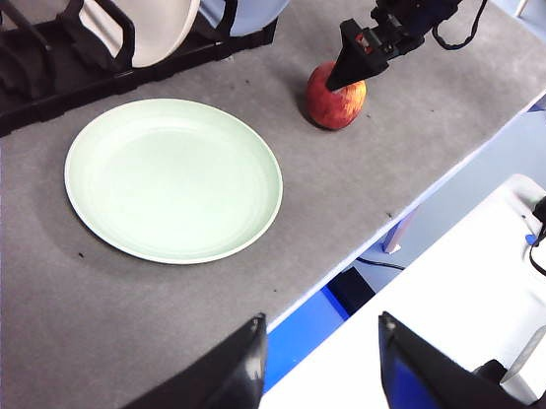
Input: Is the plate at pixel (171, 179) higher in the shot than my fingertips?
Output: Yes.
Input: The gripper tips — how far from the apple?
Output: It's 0.436 m.
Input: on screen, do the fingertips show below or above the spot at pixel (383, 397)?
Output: The fingertips appear above the spot at pixel (383, 397) in the picture.
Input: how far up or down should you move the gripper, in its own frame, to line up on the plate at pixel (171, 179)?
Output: The up/down offset of the plate at pixel (171, 179) from the tool axis, in the tool frame, is 0.032 m down.
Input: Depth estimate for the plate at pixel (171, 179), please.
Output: The plate at pixel (171, 179) sits about 0.450 m away.
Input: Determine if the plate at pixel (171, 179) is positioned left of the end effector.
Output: Yes.
